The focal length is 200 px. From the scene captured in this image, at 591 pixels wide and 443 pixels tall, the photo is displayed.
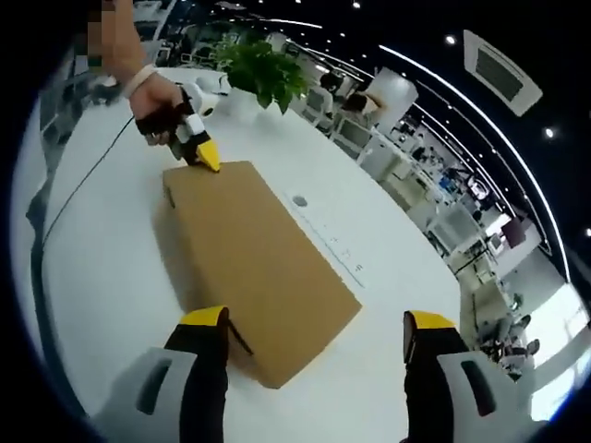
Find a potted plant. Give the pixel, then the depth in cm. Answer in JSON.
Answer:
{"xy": [264, 68], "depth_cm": 43.7}

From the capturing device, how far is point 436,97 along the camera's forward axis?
136.23 inches

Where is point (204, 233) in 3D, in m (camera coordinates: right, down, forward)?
(-0.108, 0.009, 0.184)

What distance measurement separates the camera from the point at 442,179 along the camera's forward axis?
4.096m

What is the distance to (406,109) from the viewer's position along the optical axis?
4045 millimetres

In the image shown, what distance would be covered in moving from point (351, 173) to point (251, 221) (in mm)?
633

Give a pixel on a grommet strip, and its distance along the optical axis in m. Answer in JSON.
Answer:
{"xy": [323, 230], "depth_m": 0.434}

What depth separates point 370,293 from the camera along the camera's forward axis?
37.7 cm

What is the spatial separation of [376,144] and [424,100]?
340.8 centimetres

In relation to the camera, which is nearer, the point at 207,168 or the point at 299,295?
the point at 299,295

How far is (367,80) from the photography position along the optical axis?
402.5cm

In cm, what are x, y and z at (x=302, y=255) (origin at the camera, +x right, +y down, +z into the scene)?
(-0.6, 3.6, 23.2)

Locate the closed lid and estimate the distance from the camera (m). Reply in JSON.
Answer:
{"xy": [249, 258], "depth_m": 0.193}

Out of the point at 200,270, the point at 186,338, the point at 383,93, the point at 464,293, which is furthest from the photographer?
the point at 383,93

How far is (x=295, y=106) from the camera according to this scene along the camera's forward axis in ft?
7.979

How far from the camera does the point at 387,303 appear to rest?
1.258 feet

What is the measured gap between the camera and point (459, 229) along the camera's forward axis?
1.706 meters

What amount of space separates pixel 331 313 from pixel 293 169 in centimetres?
44.2

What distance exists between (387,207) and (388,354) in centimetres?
58.8

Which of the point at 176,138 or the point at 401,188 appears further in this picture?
the point at 401,188
